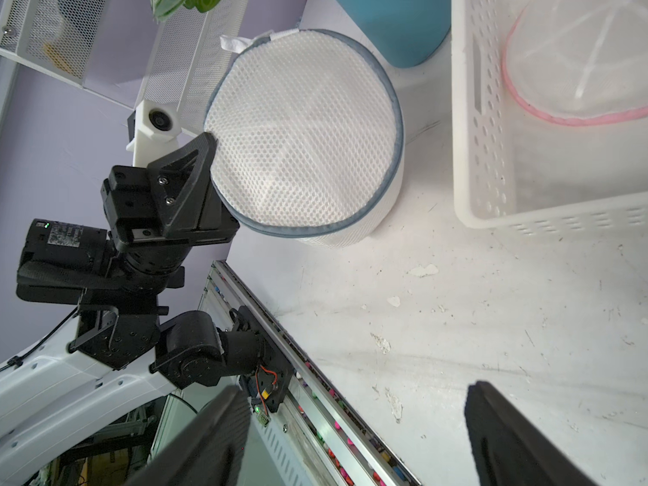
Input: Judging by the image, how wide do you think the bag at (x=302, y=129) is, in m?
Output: 0.163
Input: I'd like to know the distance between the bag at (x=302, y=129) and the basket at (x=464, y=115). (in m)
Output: 0.121
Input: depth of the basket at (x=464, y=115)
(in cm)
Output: 21.4
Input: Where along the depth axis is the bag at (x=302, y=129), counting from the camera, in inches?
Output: 8.8
